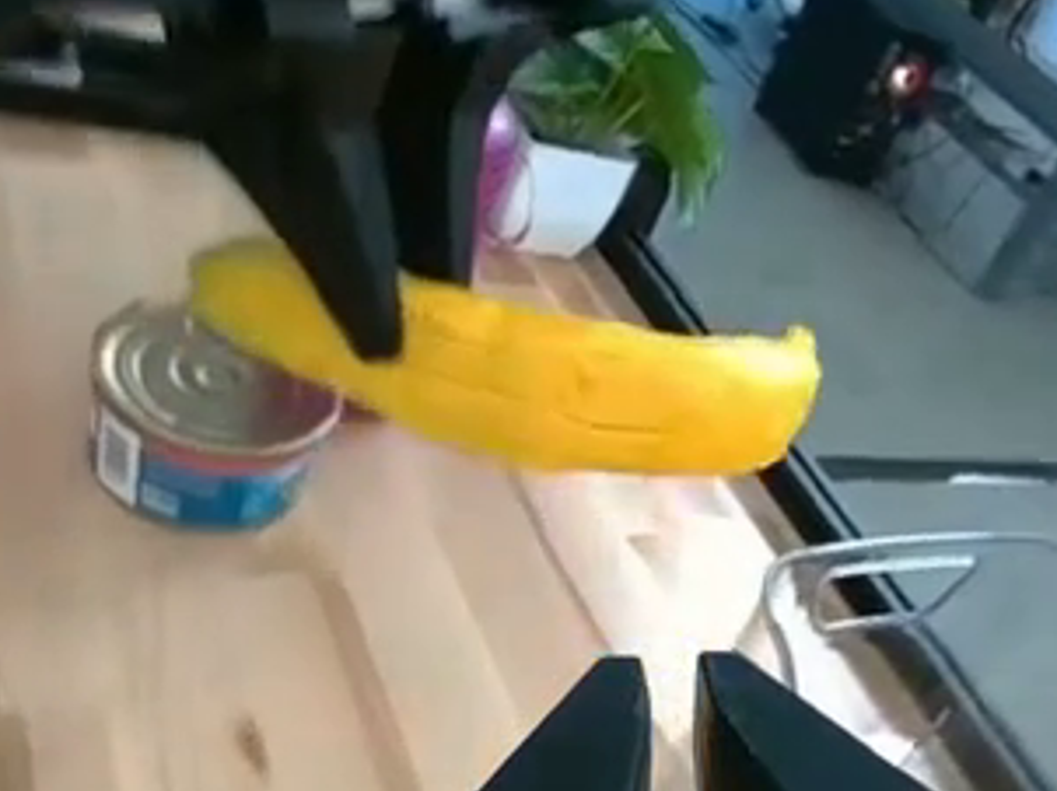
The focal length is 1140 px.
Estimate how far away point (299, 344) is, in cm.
28.6
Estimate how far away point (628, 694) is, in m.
0.095
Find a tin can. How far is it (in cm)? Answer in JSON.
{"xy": [215, 425], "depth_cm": 38.2}
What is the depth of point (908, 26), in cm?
326.0
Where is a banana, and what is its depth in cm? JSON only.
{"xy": [547, 390], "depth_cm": 26.9}
